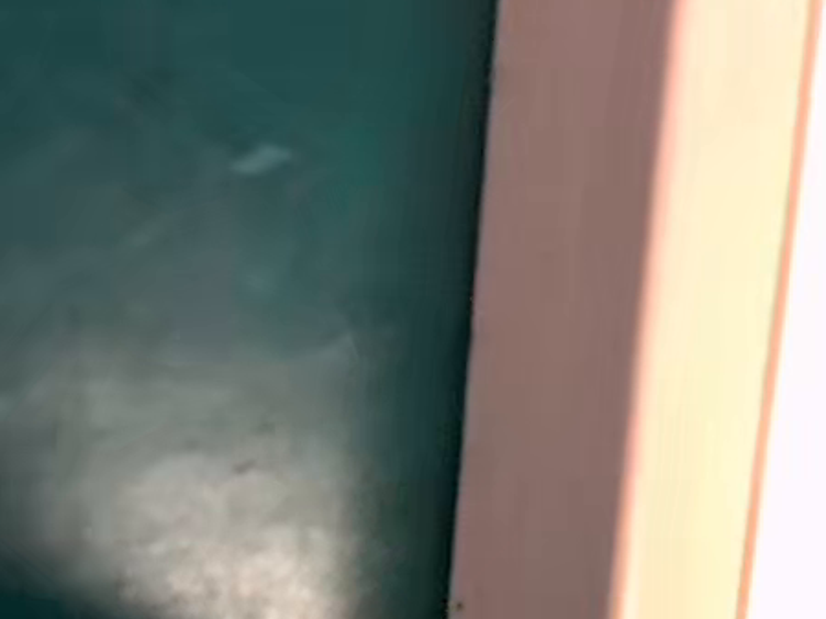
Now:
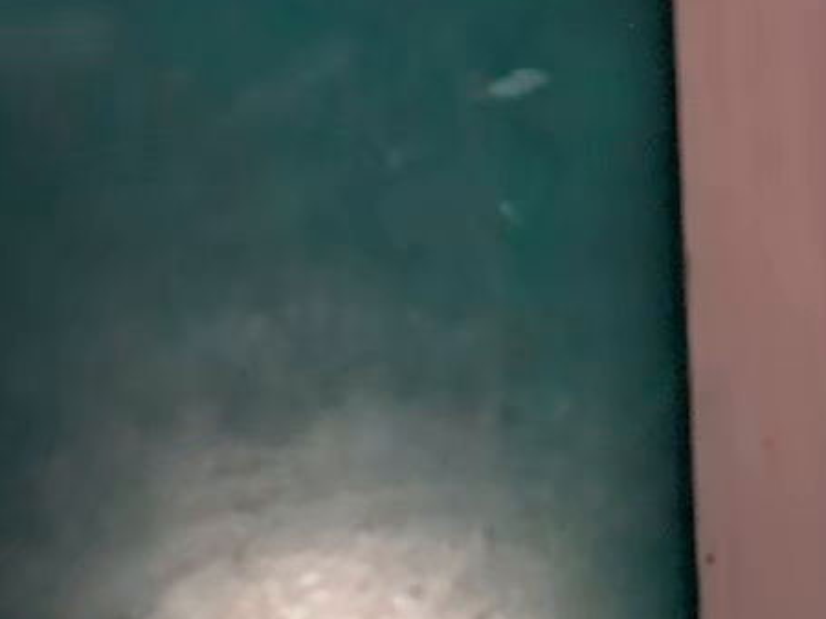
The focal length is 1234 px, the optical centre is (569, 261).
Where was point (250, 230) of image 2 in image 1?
out of view
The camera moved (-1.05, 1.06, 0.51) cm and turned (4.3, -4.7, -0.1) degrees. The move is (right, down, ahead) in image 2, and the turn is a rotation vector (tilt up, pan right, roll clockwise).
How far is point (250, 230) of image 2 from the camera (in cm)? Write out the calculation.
Same point in image 1: out of view, so can't triangulate
Depth by eye: about 7.2 cm
